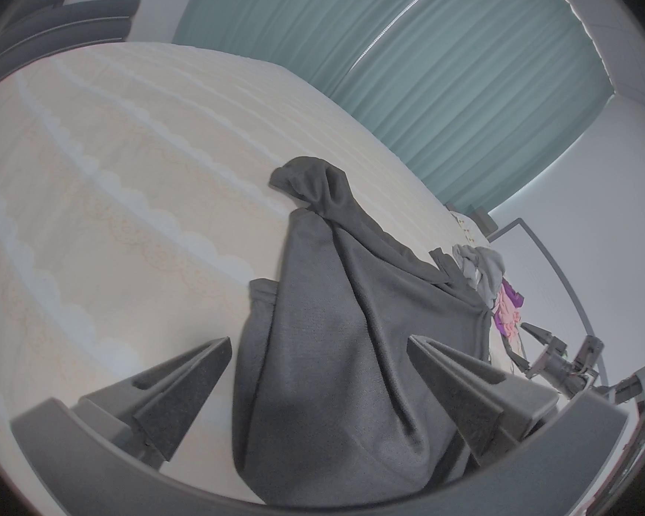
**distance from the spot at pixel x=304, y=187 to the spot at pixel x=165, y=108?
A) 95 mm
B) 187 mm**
B)

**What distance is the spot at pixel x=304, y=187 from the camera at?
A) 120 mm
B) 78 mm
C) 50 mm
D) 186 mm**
D)

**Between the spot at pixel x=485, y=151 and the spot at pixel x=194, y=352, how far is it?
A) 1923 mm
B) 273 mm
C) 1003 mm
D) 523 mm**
A)

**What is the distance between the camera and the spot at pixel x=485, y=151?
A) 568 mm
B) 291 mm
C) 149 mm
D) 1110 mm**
D)

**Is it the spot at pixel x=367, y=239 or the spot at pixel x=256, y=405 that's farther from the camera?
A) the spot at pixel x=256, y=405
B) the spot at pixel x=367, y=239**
B)

